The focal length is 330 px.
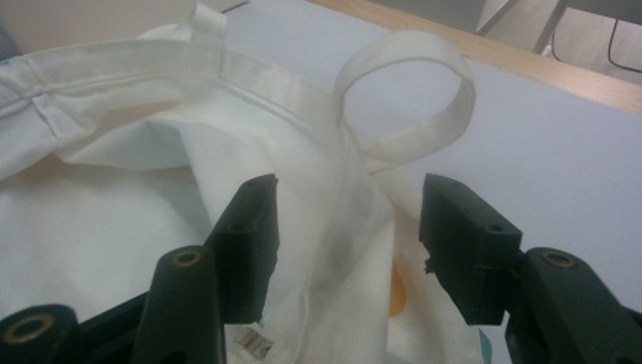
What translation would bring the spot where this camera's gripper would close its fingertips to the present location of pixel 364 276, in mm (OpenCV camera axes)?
(13, 40, 49)

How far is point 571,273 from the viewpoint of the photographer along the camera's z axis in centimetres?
6.2

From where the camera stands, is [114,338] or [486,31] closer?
[114,338]

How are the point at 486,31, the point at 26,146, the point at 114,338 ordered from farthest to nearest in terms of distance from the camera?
1. the point at 486,31
2. the point at 26,146
3. the point at 114,338

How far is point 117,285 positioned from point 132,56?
0.155 metres

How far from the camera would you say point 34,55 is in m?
0.210

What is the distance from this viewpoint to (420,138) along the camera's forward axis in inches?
8.00

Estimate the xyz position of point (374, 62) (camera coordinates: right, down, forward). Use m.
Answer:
(0.025, -0.055, 0.152)

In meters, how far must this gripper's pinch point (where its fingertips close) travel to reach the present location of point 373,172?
0.109

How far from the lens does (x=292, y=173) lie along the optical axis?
226mm

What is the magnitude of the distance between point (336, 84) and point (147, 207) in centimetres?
15.7

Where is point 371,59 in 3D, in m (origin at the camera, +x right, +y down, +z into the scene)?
(0.024, -0.056, 0.153)

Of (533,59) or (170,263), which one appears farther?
(533,59)

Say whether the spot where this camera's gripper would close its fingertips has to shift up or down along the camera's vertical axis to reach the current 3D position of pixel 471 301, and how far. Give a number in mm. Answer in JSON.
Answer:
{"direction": "down", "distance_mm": 21}

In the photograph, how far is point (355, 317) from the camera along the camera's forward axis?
14.3 cm

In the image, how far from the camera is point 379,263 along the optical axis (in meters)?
0.164

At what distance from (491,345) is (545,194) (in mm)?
125

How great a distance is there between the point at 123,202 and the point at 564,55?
1898mm

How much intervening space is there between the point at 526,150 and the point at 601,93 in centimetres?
17.3

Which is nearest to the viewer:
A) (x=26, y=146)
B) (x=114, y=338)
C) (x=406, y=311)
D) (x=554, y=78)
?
(x=114, y=338)

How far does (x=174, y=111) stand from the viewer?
26.1 centimetres

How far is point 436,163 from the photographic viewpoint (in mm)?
263

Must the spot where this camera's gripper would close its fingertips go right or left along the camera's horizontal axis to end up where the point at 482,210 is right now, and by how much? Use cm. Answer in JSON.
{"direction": "right", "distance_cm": 3.1}

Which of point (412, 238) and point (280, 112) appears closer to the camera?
point (412, 238)

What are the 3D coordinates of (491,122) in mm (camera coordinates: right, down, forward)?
(153, -53, 293)

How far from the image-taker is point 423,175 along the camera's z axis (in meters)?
0.255

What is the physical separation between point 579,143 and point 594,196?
5.8cm
